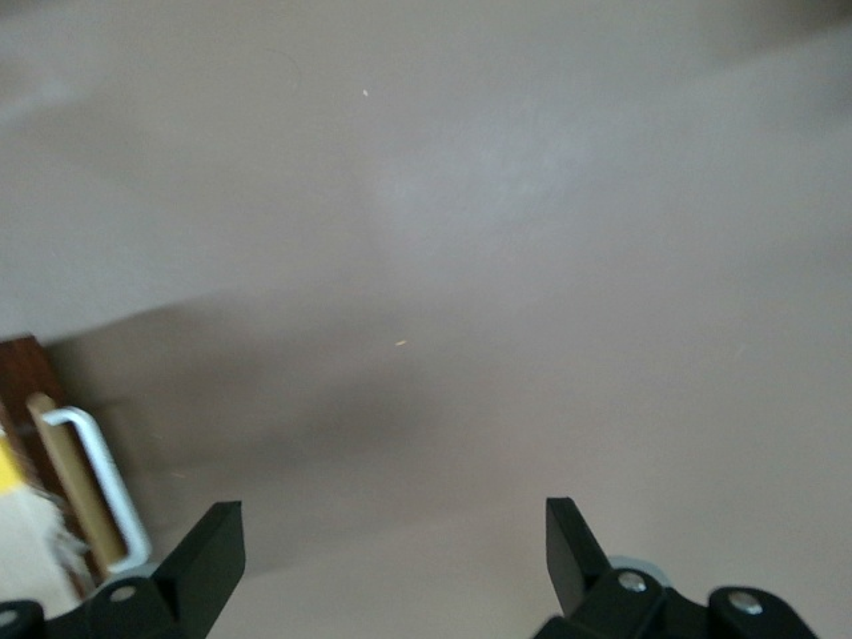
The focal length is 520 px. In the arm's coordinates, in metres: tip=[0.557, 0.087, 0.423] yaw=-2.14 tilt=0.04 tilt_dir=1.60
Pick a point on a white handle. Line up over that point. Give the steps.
White handle: pixel (99, 455)
Spot straight below the gripper: (429, 321)
Offset right in the picture ≈ -0.311 m
Offset up in the picture ≈ -0.106 m
Picture right, in the arm's axes = (cos(yaw), sin(yaw)) = (cos(-2.14), sin(-2.14)) = (-0.539, -0.842)
Picture up, in the arm's axes = (-sin(yaw), cos(yaw)) = (0.842, -0.539)
Move = offset right × picture right + offset up × picture up = -0.311 × (-0.539, -0.842) + (-0.106) × (0.842, -0.539) = (0.078, 0.319) m
Goal = tip + move = (0.557, 0.087) + (0.078, 0.319) = (0.635, 0.406) m
Length of the move = √(0.078² + 0.319²) = 0.328 m
Lined up already (within 0.02 m)? 0.328 ≥ 0.02, so no
